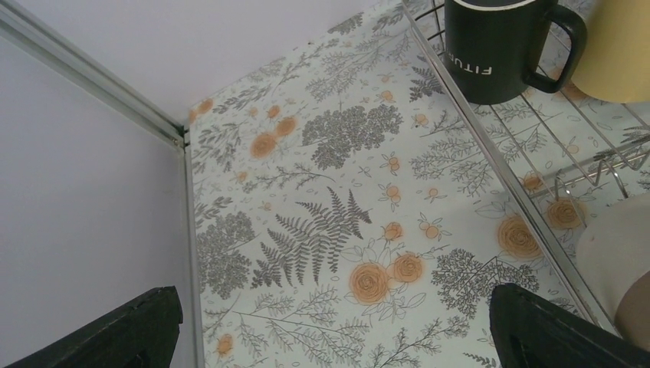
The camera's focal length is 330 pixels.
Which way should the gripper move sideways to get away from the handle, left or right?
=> Left.
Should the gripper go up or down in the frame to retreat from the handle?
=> Down.
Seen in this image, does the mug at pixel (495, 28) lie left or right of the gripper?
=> Right.
